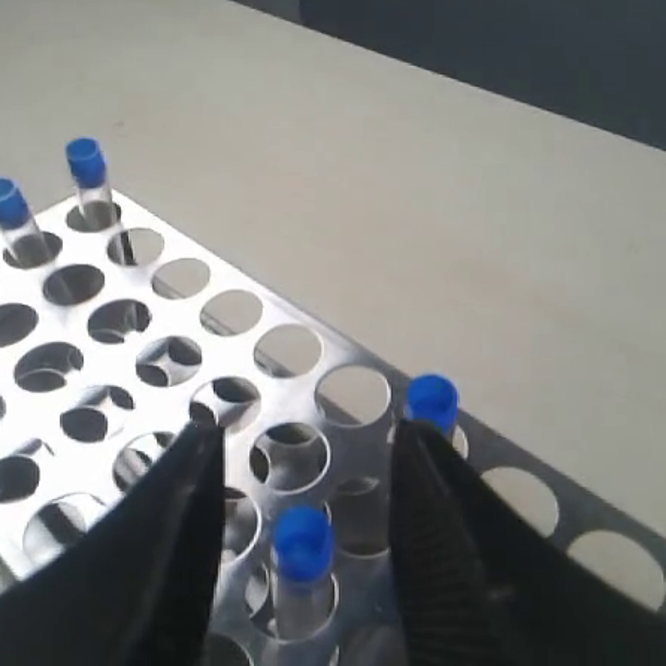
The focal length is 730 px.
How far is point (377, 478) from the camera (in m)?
0.19
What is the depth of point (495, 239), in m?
0.39
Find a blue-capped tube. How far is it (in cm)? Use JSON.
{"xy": [303, 539], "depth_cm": 13.9}
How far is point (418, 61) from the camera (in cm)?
94.5
